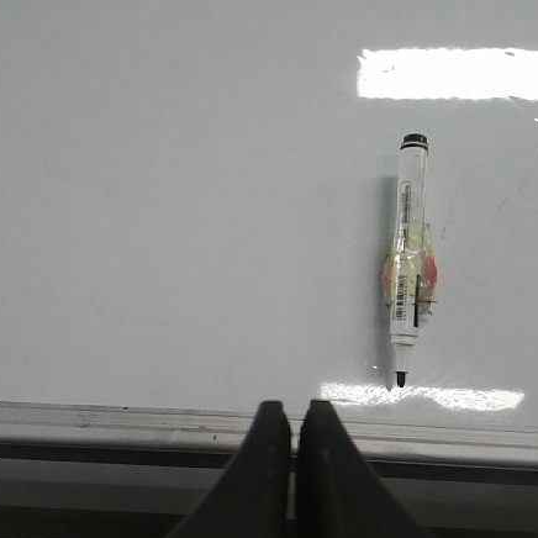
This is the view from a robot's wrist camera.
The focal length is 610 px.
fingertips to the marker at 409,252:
21.6 cm.
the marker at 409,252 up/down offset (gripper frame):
Down: 3.1 cm.
